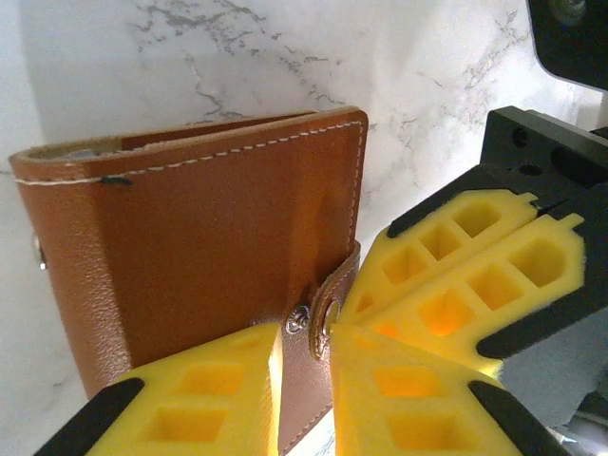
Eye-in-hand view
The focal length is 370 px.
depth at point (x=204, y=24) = 7.9 cm.
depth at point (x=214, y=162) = 6.7 cm.
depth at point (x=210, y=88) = 8.4 cm.
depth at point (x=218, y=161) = 6.8 cm.
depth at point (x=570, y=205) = 8.9 cm.
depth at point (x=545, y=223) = 8.9 cm.
